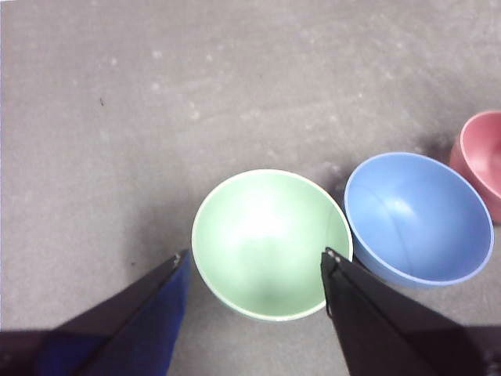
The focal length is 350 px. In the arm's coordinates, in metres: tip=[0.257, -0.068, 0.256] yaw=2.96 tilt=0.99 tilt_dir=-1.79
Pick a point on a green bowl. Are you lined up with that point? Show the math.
Green bowl: pixel (272, 244)
Where the gripper would land if it went straight down: (240, 374)
Gap right in the image ≈ 0.032 m
Gap up in the image ≈ 0.129 m
Image right, in the arm's axes = (cos(yaw), sin(yaw)) = (cos(2.96), sin(2.96)) = (-0.984, 0.181)
Image up, in the arm's axes = (-sin(yaw), cos(yaw)) = (-0.181, -0.984)
Move = gap right × image right + gap up × image up = 0.032 × (-0.984, 0.181) + 0.129 × (-0.181, -0.984) = (-0.055, -0.121) m
New position = tip + move = (0.257, -0.068) + (-0.055, -0.121) = (0.202, -0.189) m
Length of the move = √((-0.055)² + (-0.121)²) = 0.133 m
Lined up (within 0.02 m)? 0.133 ≥ 0.02, so no
